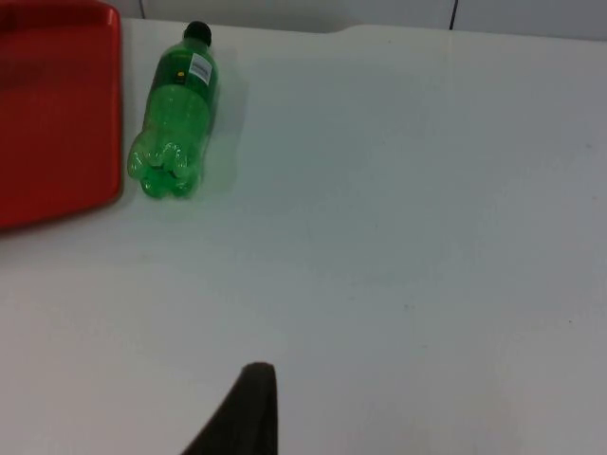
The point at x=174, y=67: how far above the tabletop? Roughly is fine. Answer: Its height is 0.06 metres.
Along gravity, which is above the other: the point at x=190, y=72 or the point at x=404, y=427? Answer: It's the point at x=190, y=72.
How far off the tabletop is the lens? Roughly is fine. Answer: It's 0.38 metres up.
